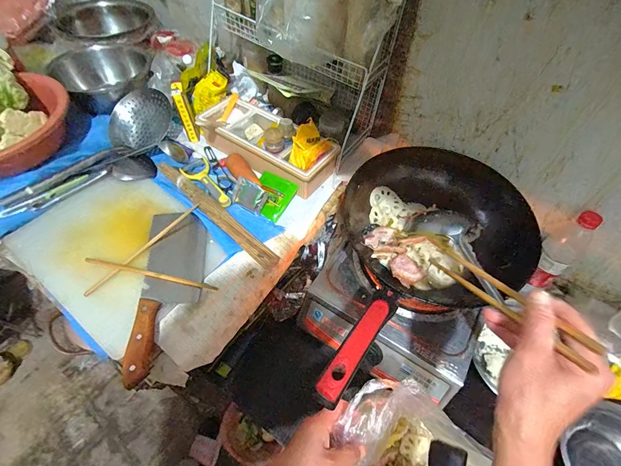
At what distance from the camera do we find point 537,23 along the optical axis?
460 millimetres

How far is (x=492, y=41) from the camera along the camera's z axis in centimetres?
50.5

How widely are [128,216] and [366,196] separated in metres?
0.46

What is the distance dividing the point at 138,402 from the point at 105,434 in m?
0.14

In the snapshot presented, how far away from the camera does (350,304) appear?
54.7 centimetres

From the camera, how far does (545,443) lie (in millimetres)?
228

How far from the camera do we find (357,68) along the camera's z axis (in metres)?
0.57

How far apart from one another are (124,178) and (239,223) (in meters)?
0.28

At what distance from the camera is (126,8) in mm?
857

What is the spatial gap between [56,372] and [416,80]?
5.317 feet

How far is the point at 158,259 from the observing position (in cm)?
53.1

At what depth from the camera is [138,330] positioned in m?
0.44

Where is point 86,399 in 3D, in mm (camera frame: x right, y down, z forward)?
(-883, 656, 1207)

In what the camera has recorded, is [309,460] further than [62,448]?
No

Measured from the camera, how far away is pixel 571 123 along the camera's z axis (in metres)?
0.51

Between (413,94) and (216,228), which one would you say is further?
(413,94)

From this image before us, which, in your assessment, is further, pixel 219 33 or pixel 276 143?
pixel 219 33

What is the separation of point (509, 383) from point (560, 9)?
0.52 m

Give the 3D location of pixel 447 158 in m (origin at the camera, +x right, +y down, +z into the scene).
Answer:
(0.266, -0.145, 0.593)

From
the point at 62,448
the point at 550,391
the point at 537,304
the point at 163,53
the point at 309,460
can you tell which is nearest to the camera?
the point at 550,391

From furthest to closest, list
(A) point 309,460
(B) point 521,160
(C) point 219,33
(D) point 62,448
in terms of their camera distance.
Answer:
1. (D) point 62,448
2. (C) point 219,33
3. (B) point 521,160
4. (A) point 309,460

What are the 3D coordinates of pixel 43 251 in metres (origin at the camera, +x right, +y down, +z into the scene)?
(-0.496, 0.035, 0.569)

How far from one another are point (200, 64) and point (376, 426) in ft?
2.58
